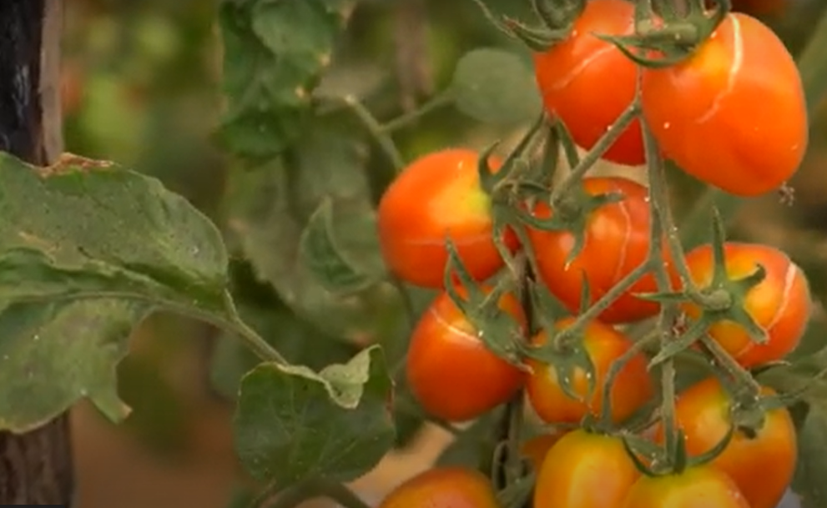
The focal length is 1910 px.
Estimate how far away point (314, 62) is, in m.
0.690
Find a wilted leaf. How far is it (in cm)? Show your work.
Pixel: (315, 420)
Edges: (236, 437), (390, 400)
Size in the image = sqrt((390 - 236)^2 + (437 - 400)^2) = 158 px
Actual size: about 4.8 cm
Depth = focal length * actual size / size in the image = 1910 * 4.8 / 158 = 58.0 cm
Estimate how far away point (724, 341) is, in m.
0.561
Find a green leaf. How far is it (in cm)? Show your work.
Pixel: (284, 221)
Edges: (279, 158), (365, 339)
Size in the image = sqrt((365 - 279)^2 + (339 - 158)^2) = 200 px
Actual size: about 7.9 cm
Depth = focal length * actual size / size in the image = 1910 * 7.9 / 200 = 75.4 cm
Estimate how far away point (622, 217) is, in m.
0.567
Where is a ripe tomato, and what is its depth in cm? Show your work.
Pixel: (732, 109)
Edges: (710, 37), (755, 194)
Size in the image = sqrt((755 - 710)^2 + (194 - 37)^2) = 163 px
Actual size: about 4.4 cm
Depth = focal length * actual size / size in the image = 1910 * 4.4 / 163 = 51.6 cm
